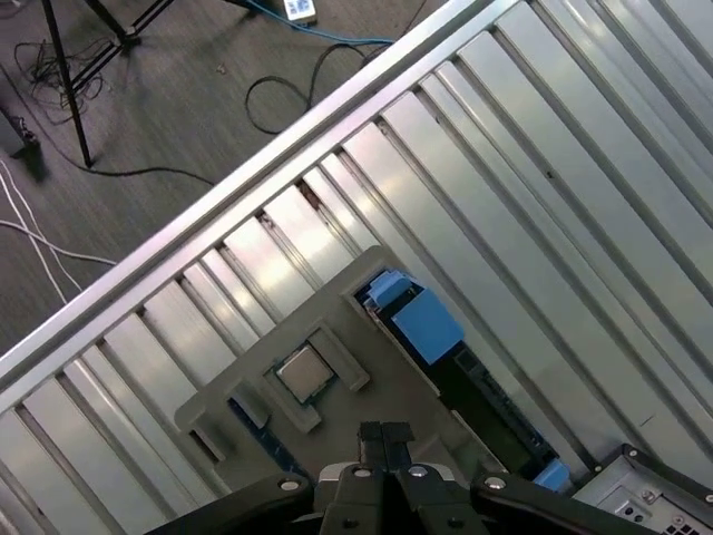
The direct distance between the small square chip at <303, 371> and the spot at pixel <76, 130> works out to 121.3 cm.
By my estimate, the small square chip at <303, 371> is 32.6 cm from the camera.
The range from the camera to the spot at pixel <528, 130> is 35.3 cm.
